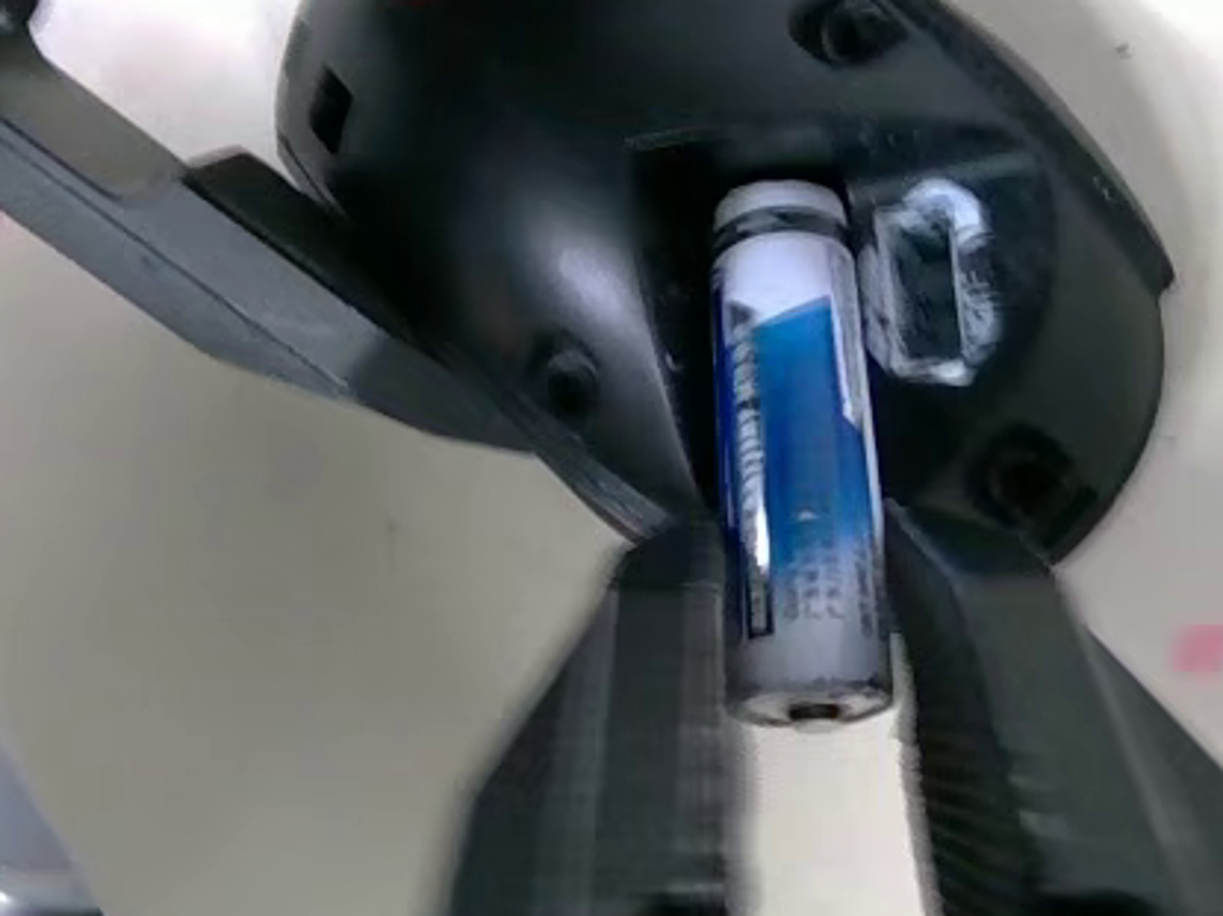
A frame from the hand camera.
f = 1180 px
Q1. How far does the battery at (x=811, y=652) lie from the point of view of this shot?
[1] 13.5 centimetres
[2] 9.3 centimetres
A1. [2] 9.3 centimetres

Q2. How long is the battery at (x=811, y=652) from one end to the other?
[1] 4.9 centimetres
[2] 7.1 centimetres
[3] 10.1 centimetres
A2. [1] 4.9 centimetres

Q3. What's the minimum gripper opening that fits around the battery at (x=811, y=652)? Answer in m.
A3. 0.014 metres

